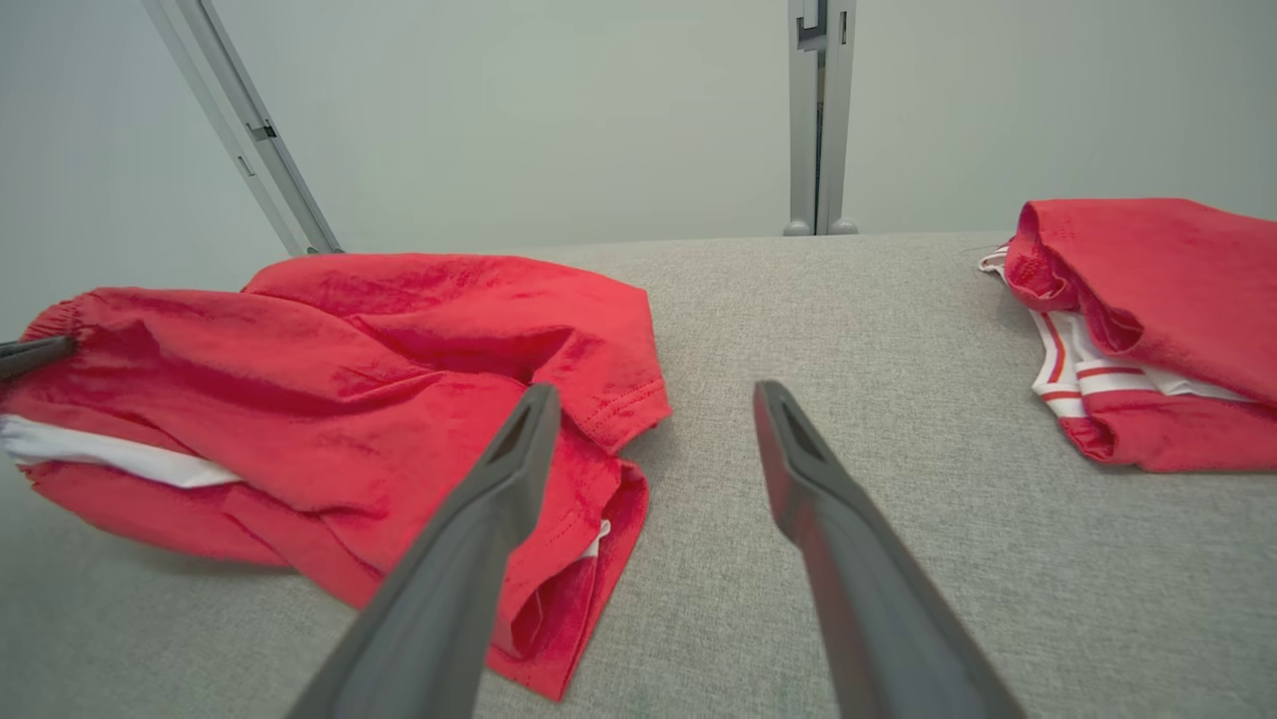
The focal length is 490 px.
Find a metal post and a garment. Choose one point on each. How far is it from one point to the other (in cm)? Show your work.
Metal post: at (819, 115), depth ≈ 67.5 cm
Garment: at (328, 389), depth ≈ 24.1 cm
Offset across the image ≈ 53.4 cm
Depth offset = 67.5 − 24.1 = 43.4 cm
Total distance = √(offset across the image² + depth offset²) = √(53.4² + 43.4²) = 68.8 cm
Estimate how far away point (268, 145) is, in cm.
94.0
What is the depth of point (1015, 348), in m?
0.251
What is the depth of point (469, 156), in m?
0.858
